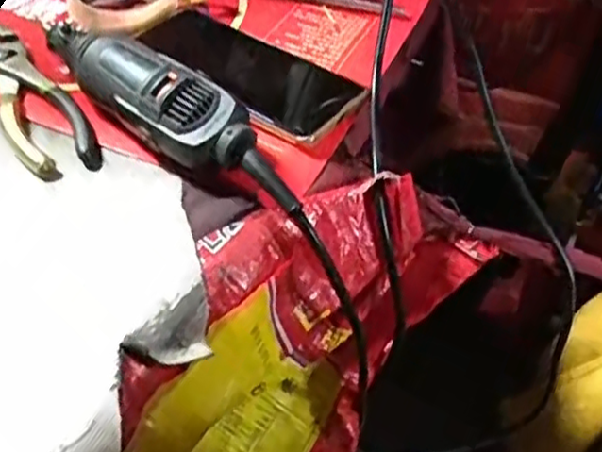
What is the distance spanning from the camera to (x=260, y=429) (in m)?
0.494

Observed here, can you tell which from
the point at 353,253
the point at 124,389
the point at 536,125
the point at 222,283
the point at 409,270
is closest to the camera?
the point at 124,389

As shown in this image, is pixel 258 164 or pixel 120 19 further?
pixel 120 19

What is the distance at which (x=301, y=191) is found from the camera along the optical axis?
0.411m

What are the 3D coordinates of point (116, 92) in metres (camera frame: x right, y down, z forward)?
(-0.107, -0.078, 0.401)

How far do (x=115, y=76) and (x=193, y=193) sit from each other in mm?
84

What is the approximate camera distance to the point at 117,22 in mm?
497

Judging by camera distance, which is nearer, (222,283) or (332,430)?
(222,283)

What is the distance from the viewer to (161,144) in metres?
0.397

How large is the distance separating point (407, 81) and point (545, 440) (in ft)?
1.299

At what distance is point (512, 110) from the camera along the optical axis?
87.6cm

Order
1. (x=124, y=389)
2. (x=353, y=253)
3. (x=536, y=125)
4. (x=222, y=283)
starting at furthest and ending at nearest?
(x=536, y=125), (x=353, y=253), (x=222, y=283), (x=124, y=389)

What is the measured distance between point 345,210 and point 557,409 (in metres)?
0.398

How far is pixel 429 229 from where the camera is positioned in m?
0.471

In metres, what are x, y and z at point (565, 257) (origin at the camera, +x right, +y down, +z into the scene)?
(0.191, 0.023, 0.496)

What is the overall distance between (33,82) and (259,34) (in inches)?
6.53

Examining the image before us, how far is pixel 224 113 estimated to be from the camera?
379mm

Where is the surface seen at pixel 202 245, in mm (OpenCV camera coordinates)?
(-52, 10, 367)

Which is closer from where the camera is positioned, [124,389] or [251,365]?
[124,389]

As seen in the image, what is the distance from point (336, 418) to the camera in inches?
18.93

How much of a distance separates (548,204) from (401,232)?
46.8 centimetres

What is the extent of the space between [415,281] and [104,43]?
25.8 cm

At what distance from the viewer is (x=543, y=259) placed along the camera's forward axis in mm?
504
